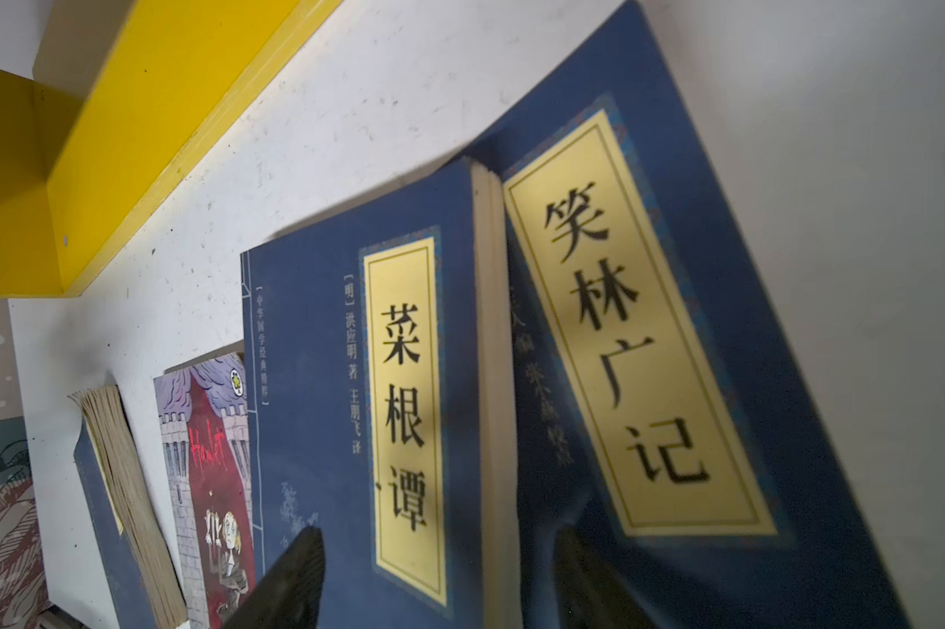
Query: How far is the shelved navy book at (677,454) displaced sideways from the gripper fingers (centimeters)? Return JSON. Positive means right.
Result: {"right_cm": 5.3}
